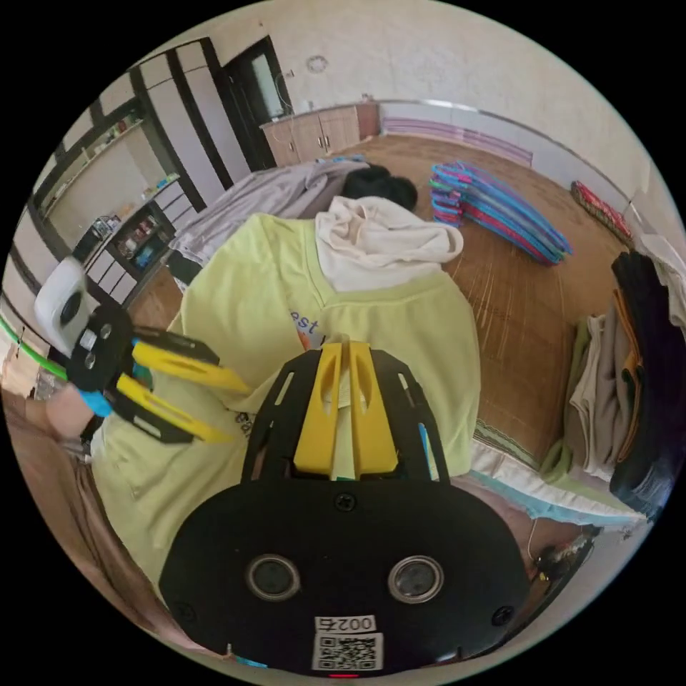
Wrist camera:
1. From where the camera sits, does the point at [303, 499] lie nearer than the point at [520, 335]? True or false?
true
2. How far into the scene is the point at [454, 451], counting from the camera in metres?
0.219 metres
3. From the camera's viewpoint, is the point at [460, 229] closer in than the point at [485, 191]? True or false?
false
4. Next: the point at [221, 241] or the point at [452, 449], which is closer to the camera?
the point at [452, 449]
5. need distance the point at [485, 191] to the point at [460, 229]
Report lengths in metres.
0.130 metres
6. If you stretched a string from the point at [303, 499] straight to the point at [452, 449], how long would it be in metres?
0.249 metres
